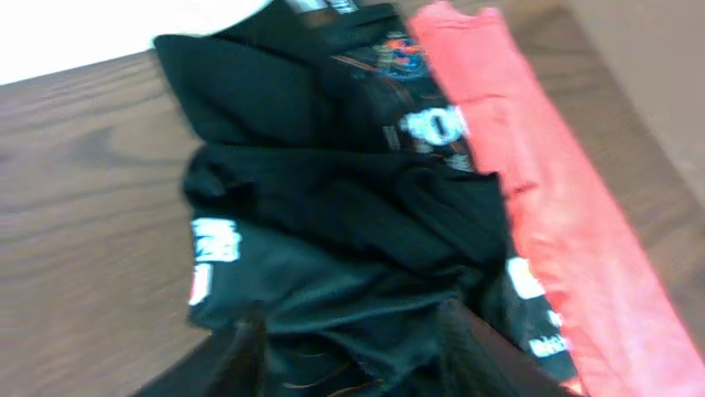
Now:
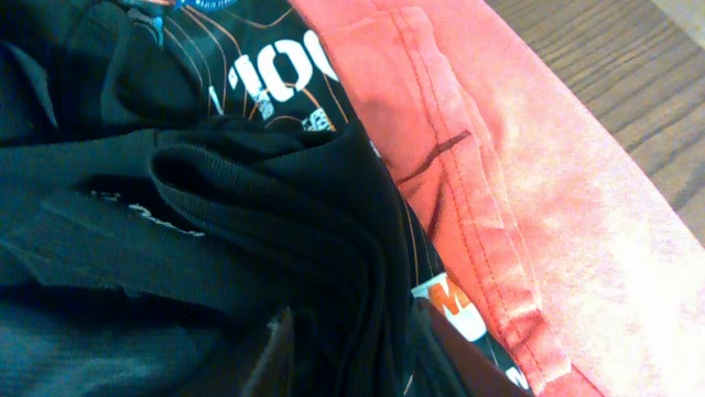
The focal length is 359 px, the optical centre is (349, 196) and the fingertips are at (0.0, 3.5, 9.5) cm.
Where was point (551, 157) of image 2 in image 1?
[578, 206]
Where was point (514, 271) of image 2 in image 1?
[553, 266]
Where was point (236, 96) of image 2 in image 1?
[404, 135]
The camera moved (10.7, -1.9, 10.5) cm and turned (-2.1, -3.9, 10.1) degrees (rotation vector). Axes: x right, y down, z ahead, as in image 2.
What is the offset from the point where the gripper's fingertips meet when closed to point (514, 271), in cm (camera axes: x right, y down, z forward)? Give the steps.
Match in image 1: (553, 266)
Lens distortion: small
Without the rotation = (553, 266) rotated by (2.1, 3.9, -10.1) degrees = (594, 215)
Parallax in x = 594 - 514 = 80 px
Pixels from centre = 594 - 349 = 245 px
Depth = (focal length * move right - pixels from centre * move ahead) / parallax = (359 * 10.7 - 245 * 10.5) / 80 = (3841.3 - 2572.5) / 80 = 1268.8 / 80 = 15.9 cm
Right of the camera = (x - centre x) * depth / focal length = (514 - 349) * 15.9 / 359 = 7.3 cm
Down from the camera = (y - centre y) * depth / focal length = (271 - 196) * 15.9 / 359 = 3.3 cm
Offset = (right, down, depth) - fingertips = (7.3, 3.3, 15.9) - (0.0, 3.5, 9.5) = (7.3, -0.2, 6.4) cm
Between the fingers? no
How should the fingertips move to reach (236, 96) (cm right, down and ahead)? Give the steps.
Match in image 1: (404, 135)
Lens distortion: small
Without the rotation = (404, 135) rotated by (2.1, 3.9, -10.1) degrees = (417, 110)
Parallax in x = 417 - 236 = 181 px
Pixels from centre = 417 - 349 = 68 px
Depth = (focal length * move right - pixels from centre * move ahead) / parallax = (359 * 10.7 - 68 * 10.5) / 181 = (3841.3 - 714) / 181 = 3127.3 / 181 = 17.3 cm
Right of the camera = (x - centre x) * depth / focal length = (236 - 349) * 17.3 / 359 = -5.4 cm
Down from the camera = (y - centre y) * depth / focal length = (96 - 196) * 17.3 / 359 = -4.8 cm
Offset = (right, down, depth) - fingertips = (-5.4, -4.8, 17.3) - (0.0, 3.5, 9.5) = (-5.4, -8.3, 7.8) cm
Between the fingers? no
